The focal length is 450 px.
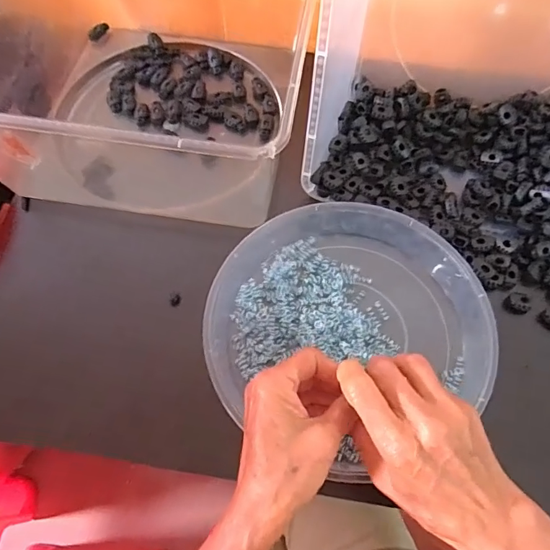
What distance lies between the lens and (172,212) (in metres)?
0.47

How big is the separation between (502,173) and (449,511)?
34.9cm

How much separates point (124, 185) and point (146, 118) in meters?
0.09

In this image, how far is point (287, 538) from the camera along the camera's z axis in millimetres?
496

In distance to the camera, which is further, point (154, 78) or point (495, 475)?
point (154, 78)

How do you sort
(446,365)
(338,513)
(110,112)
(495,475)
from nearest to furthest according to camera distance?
1. (495,475)
2. (446,365)
3. (338,513)
4. (110,112)

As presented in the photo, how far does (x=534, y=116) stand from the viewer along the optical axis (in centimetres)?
46.7

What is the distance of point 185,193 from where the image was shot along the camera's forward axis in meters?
0.50

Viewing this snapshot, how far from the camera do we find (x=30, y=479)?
1069 millimetres

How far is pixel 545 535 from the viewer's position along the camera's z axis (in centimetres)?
25.7

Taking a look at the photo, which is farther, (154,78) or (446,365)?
(154,78)

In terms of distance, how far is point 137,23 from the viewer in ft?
1.90

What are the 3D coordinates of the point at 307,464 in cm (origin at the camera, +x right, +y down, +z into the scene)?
(1.9, 11.1, 26.4)

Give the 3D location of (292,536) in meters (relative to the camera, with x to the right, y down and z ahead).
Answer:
(0.020, 0.285, 0.492)

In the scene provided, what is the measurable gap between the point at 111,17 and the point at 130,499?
1.08 m

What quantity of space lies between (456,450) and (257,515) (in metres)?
0.12

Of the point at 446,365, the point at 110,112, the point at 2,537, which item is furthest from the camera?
the point at 2,537

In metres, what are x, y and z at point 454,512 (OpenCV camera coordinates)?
(0.104, 0.137, 0.256)

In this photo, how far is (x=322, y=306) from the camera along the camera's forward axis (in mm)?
405

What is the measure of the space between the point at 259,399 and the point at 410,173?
30.5 centimetres

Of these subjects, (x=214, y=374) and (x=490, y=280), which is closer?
(x=214, y=374)

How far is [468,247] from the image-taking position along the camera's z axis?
0.43 metres

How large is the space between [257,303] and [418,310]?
15.1 centimetres
